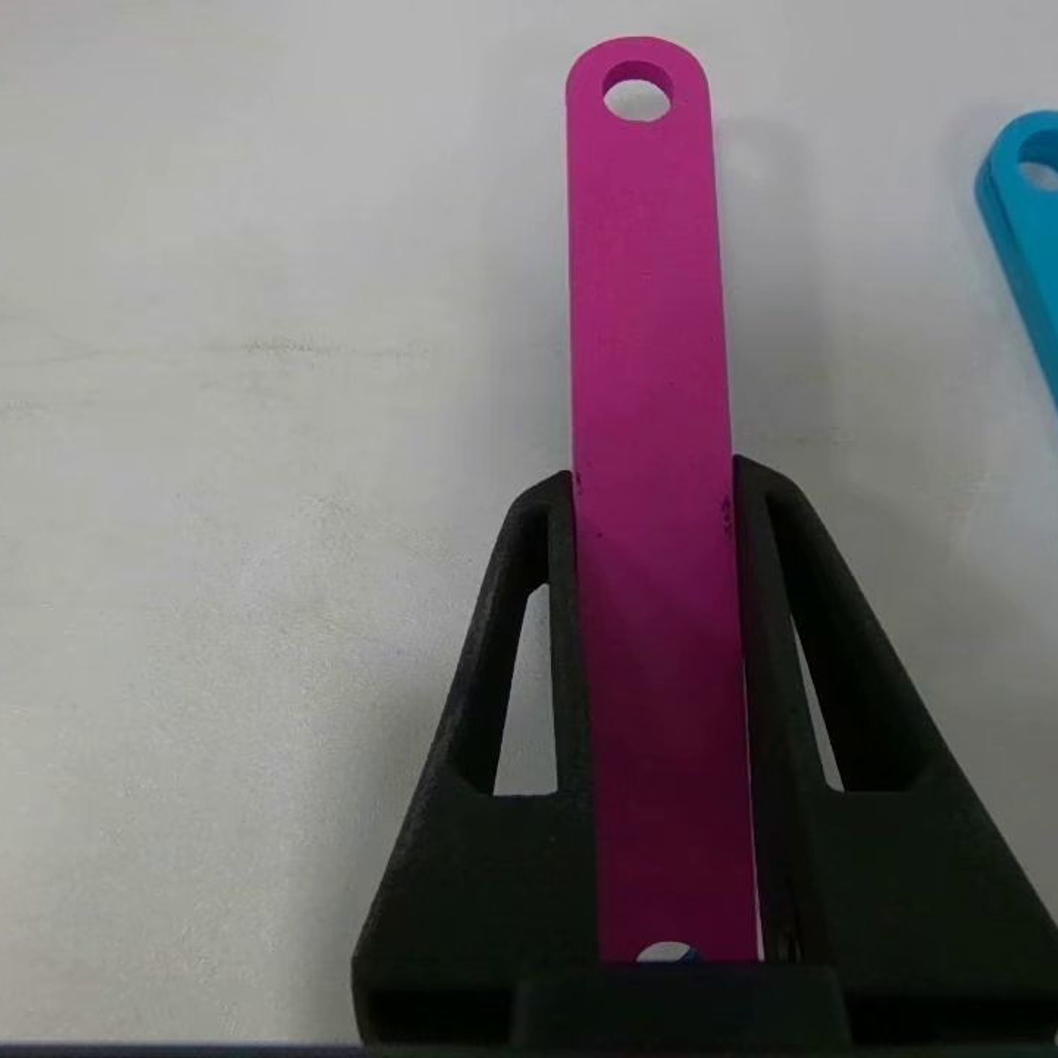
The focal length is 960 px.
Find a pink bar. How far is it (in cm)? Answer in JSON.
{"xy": [651, 384], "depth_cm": 12.4}
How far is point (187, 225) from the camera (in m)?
0.153
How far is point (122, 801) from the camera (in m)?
0.131
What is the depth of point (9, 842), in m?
0.130
